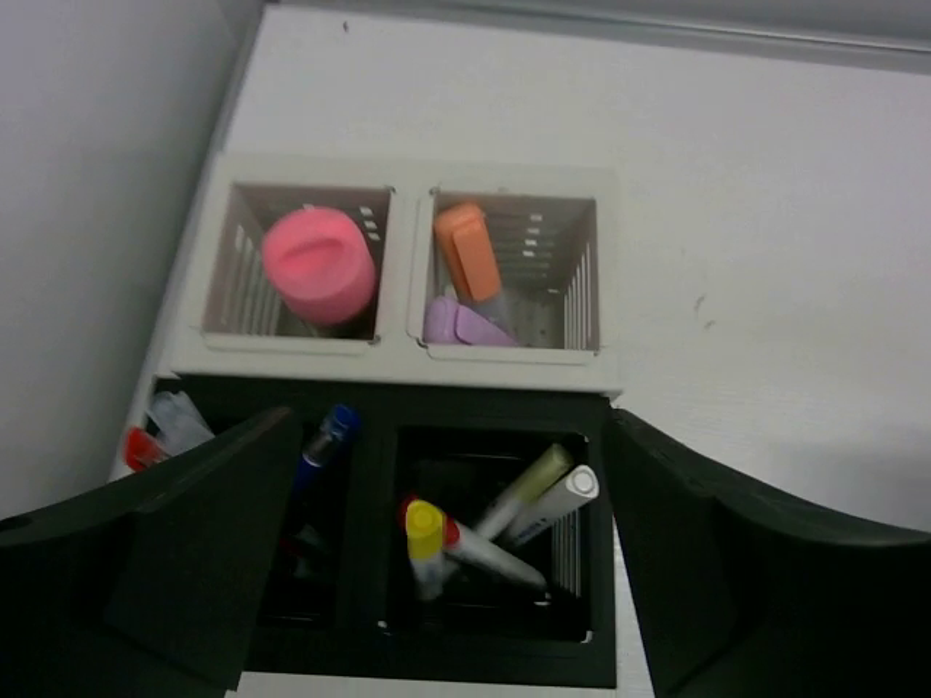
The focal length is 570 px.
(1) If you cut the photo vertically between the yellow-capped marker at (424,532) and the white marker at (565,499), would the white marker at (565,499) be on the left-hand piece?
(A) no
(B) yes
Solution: (A) no
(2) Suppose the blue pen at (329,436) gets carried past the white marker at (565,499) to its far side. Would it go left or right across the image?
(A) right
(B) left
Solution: (A) right
